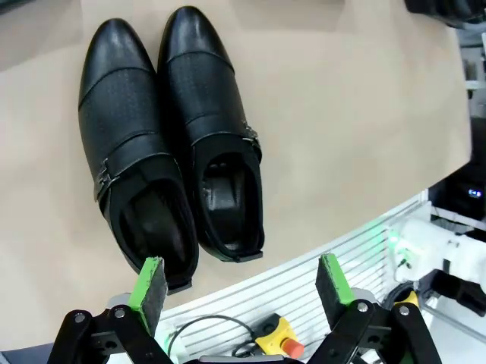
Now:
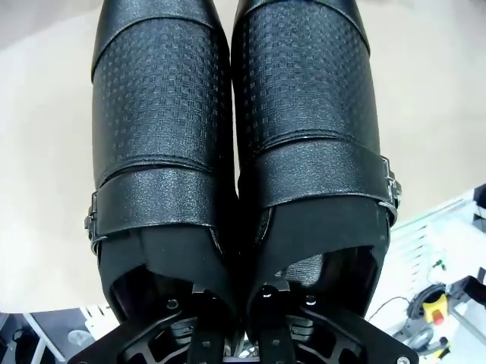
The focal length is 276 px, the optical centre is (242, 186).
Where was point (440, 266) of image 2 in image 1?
[404, 265]
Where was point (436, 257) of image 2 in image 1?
[399, 257]
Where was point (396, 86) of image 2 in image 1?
[346, 105]
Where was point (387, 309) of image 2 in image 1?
hidden
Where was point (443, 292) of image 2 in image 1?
[412, 289]
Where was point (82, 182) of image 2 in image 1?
[67, 213]
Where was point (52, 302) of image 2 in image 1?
[42, 336]
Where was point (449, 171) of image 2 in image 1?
[402, 176]
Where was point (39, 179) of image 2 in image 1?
[24, 212]
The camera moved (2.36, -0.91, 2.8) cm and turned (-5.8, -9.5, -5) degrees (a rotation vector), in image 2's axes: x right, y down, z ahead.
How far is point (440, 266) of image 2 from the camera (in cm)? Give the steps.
Same point in image 1: (404, 265)
Lens distortion: too large to triangulate
Depth by eye ≈ 58.8 cm
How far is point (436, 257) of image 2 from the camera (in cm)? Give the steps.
Same point in image 1: (399, 257)
Lens distortion: too large to triangulate
Depth by eye ≈ 58.9 cm
